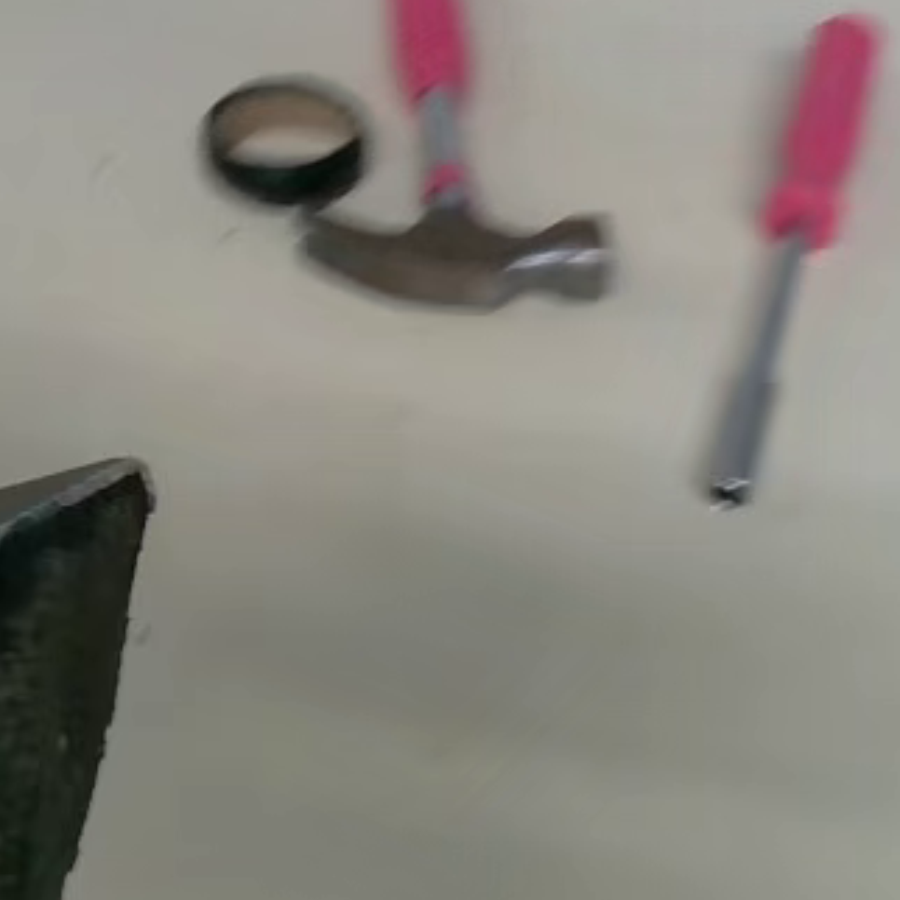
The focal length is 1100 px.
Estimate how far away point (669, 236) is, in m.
0.262
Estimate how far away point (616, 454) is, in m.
0.222
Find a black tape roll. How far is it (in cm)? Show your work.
Position in the image: (278, 104)
Edge pixels: (205, 142), (367, 142)
Size in the image = 367 - 205 = 162 px
Physical size ≈ 4.1 cm
Depth = focal length · physical size / size in the image = 1100 · 4.1 / 162 = 27.8 cm
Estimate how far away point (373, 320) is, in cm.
24.3
